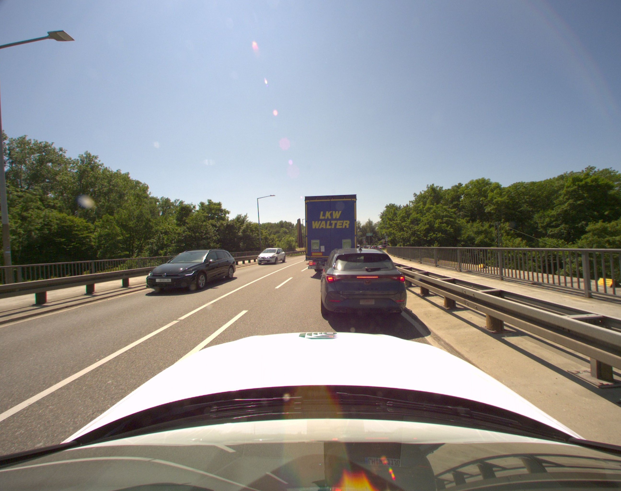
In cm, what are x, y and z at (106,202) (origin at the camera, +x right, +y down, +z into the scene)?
(-4624, -903, 5160)

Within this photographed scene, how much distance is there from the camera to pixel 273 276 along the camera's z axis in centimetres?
1196

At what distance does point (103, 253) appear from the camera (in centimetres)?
3356

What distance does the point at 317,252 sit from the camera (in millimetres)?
11760

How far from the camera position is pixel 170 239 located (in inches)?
1234

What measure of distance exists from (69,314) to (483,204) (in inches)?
2997

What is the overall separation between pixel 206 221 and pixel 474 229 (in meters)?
46.5

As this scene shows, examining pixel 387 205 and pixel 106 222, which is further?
pixel 387 205

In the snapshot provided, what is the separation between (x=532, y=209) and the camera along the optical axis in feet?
177

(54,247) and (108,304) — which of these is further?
(54,247)

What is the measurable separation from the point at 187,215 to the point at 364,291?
33.5m

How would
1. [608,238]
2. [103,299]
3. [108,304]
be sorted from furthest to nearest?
[608,238] > [103,299] > [108,304]

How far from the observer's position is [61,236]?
34.8m

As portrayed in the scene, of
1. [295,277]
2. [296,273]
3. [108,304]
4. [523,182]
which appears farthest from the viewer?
[523,182]

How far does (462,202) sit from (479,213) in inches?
406

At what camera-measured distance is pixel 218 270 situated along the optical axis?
9882 mm

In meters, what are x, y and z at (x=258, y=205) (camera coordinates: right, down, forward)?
(-8.03, -5.46, 32.94)

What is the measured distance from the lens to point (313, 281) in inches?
392

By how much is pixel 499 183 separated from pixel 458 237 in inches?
785

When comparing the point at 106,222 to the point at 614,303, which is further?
the point at 106,222

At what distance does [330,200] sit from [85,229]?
43219 mm

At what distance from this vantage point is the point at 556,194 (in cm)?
5424

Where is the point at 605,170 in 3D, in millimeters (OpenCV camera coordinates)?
(68526, -17154, 54763)
